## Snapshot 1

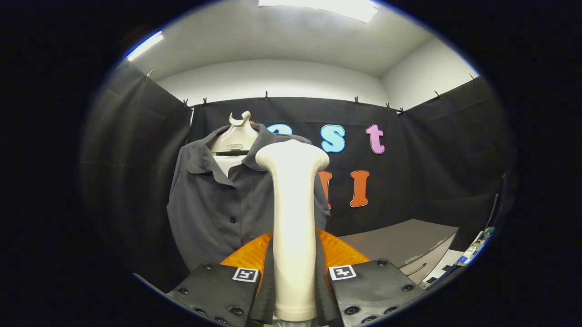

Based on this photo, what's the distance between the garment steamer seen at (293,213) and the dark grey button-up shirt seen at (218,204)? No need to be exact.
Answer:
29 centimetres.
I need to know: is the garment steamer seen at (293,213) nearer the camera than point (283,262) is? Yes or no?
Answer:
No.
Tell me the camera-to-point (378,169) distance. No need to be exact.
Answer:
108 centimetres.
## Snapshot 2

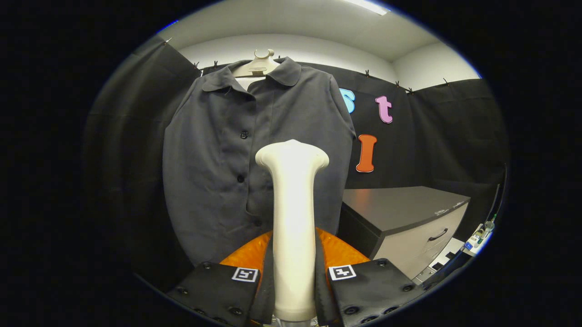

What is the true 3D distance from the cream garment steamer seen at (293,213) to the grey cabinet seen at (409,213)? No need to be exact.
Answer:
30 centimetres.
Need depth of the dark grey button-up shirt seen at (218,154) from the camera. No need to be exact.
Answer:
28 centimetres.
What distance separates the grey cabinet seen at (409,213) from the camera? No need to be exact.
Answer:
25 centimetres.
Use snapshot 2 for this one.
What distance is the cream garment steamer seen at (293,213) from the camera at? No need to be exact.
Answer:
12 centimetres.
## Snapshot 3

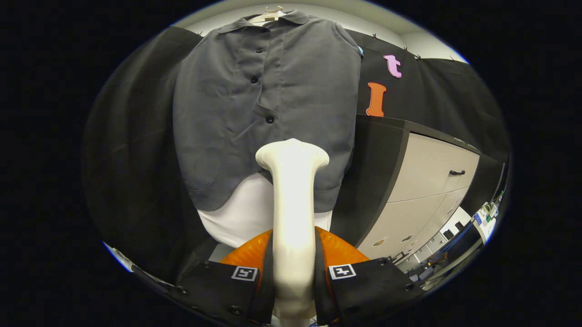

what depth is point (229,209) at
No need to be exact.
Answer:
32 centimetres.
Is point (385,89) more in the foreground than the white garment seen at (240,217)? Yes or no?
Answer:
No.
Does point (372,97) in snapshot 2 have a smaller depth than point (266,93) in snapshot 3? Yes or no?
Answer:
No.
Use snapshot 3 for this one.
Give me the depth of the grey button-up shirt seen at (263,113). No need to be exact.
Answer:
26 centimetres.
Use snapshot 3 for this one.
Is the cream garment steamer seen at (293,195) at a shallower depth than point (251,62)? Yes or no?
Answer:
Yes.
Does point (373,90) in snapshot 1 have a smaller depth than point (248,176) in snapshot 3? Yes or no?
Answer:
No.
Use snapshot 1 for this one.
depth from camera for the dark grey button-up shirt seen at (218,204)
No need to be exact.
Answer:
33 centimetres.
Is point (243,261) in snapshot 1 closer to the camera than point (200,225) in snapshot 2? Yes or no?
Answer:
Yes.
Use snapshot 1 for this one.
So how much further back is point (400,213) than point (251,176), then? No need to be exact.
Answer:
69 centimetres.
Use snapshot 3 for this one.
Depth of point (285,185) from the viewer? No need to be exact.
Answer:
13 centimetres.
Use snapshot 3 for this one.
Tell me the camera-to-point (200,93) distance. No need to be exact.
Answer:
24 centimetres.
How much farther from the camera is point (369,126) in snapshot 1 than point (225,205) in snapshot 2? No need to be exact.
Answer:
86 centimetres.
